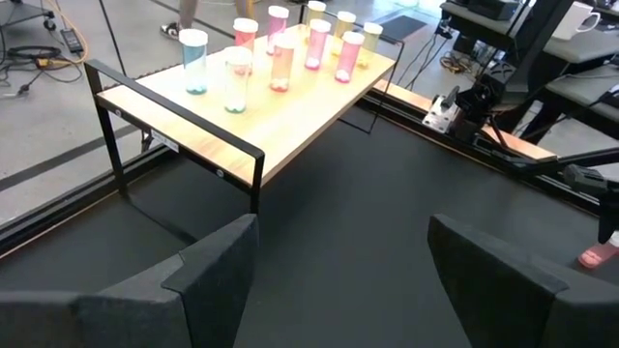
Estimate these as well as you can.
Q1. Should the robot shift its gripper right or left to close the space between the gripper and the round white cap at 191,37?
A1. left

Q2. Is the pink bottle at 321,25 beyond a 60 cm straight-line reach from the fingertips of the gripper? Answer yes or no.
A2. no

